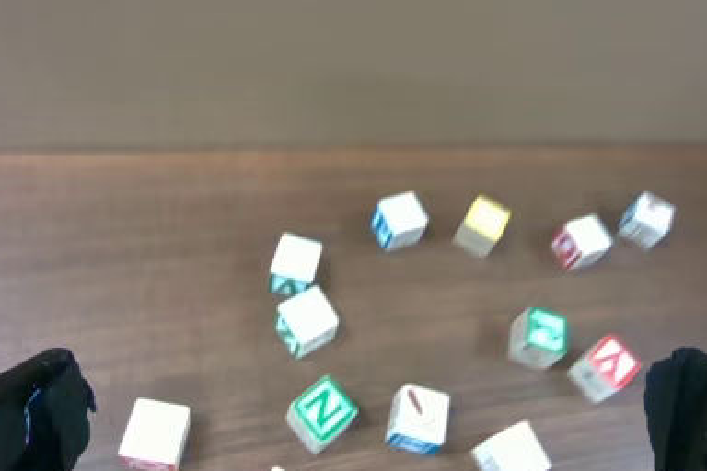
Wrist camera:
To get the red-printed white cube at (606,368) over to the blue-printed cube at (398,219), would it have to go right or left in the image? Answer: Left.
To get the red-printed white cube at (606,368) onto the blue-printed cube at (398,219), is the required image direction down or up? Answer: Up.
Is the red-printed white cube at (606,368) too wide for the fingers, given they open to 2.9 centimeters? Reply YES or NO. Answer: YES.
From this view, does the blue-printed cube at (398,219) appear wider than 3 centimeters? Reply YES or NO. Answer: YES.
